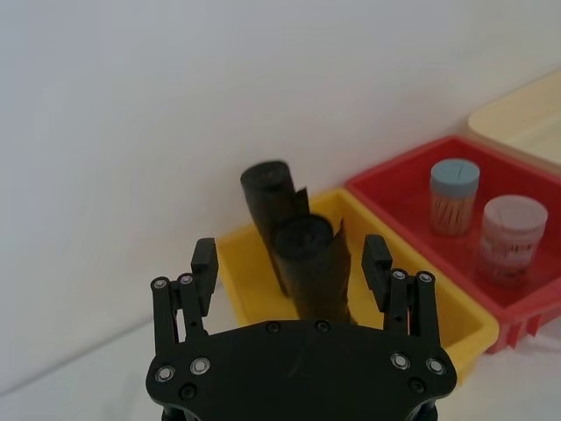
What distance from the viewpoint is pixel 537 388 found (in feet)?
0.916

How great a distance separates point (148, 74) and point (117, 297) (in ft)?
0.812

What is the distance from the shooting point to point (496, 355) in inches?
12.02

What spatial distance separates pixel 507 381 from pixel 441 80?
35.7cm

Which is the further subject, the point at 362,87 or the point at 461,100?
the point at 461,100

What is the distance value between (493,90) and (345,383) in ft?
1.797

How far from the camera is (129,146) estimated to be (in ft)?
1.014

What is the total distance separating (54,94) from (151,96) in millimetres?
72

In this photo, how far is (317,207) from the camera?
42.9 cm

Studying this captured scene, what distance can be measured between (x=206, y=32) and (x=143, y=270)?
256mm

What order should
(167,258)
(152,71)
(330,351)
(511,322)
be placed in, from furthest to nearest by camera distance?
(167,258), (152,71), (511,322), (330,351)

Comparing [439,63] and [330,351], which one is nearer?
[330,351]

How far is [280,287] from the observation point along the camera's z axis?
408mm

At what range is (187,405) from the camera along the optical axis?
94 mm

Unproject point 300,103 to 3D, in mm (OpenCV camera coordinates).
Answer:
(22, -118, 373)

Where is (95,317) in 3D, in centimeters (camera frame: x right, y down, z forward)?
(-21.0, 12.0, 39.0)

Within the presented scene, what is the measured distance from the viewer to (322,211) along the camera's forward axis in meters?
0.432

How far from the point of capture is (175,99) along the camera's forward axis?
12.24 inches

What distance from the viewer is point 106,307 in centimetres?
39.0

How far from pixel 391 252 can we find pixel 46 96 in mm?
333

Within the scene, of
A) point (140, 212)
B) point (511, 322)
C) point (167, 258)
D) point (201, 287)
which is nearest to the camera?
point (201, 287)

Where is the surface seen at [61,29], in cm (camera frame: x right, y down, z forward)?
(-16.0, -13.4, 25.1)
